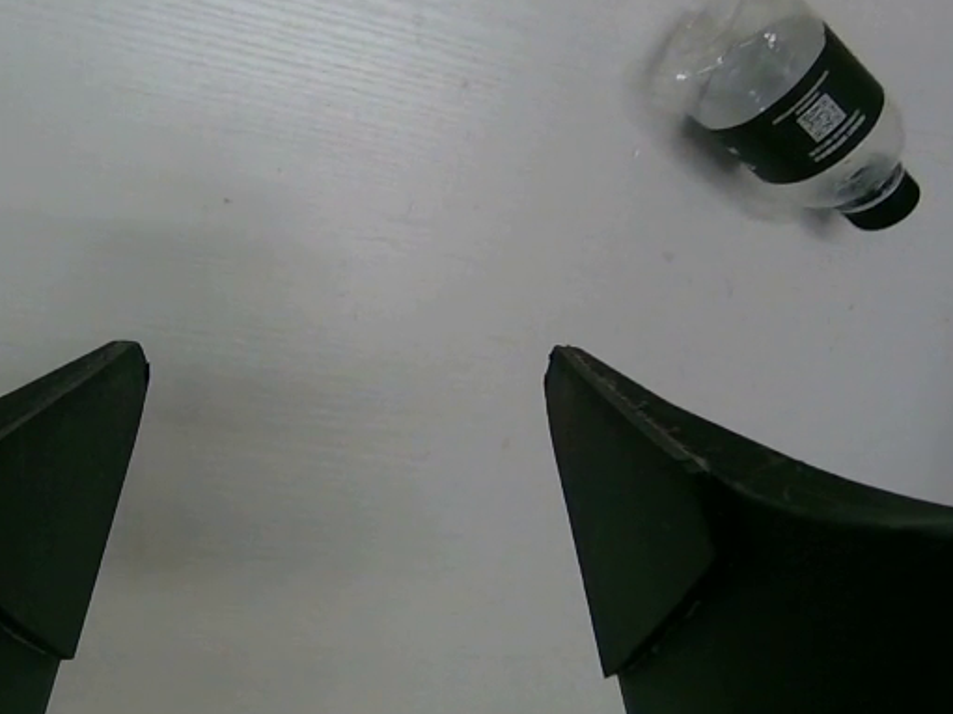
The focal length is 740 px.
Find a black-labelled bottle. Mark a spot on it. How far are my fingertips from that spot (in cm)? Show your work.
Where the fingertips would meet: at (341, 361), depth ≈ 14.9 cm
Black-labelled bottle: at (752, 66), depth ≈ 30.9 cm
Forward = object depth - fingertip depth = 30.9 - 14.9 = 16.0 cm
Right of the fingertips ≈ 16.9 cm
Down from the fingertips ≈ -10.7 cm
Total distance = sqrt(forward^2 + right^2 + down^2) = sqrt(16.0^2 + 16.9^2 + (-10.7)^2) = 25.6 cm
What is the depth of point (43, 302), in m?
0.296
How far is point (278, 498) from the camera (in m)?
0.327
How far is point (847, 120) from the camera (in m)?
0.304
